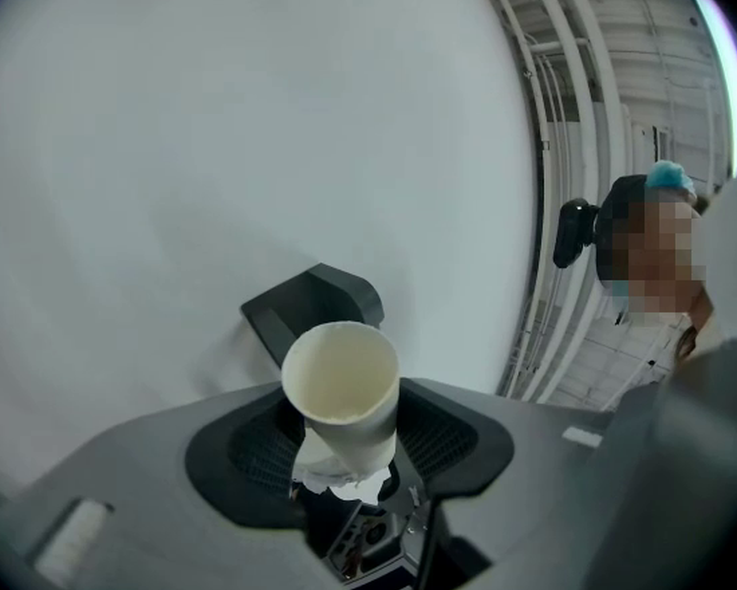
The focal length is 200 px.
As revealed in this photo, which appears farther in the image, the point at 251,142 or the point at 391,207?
the point at 391,207

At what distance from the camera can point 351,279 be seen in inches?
7.33

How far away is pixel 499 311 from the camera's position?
2.969ft

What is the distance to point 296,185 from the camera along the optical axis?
0.609 ft

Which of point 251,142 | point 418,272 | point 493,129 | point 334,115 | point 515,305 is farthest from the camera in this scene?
point 515,305

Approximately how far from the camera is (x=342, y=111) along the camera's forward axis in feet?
0.613

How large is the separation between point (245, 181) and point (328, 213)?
97 millimetres

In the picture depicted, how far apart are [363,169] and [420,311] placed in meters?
0.285

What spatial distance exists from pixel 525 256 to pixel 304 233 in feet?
4.683

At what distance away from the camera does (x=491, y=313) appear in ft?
2.647

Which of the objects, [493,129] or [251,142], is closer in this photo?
[251,142]

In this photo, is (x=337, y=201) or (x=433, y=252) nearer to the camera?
(x=337, y=201)

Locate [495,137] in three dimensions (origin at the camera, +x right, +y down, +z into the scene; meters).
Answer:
(0.414, -0.492, 0.488)

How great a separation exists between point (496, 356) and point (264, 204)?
1.541m

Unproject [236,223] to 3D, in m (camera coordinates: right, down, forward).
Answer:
(-0.123, -0.067, 0.160)

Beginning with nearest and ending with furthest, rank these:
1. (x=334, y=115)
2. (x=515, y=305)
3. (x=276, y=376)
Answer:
(x=334, y=115) → (x=276, y=376) → (x=515, y=305)

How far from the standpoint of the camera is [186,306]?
149 millimetres

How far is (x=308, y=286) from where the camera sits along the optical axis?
0.737ft

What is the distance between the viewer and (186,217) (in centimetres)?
13.0

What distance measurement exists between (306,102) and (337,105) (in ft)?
0.133

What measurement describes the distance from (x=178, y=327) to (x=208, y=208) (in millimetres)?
118

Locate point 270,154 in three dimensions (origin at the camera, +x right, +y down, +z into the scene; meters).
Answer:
(-0.094, -0.136, 0.158)

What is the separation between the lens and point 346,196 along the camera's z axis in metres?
0.227
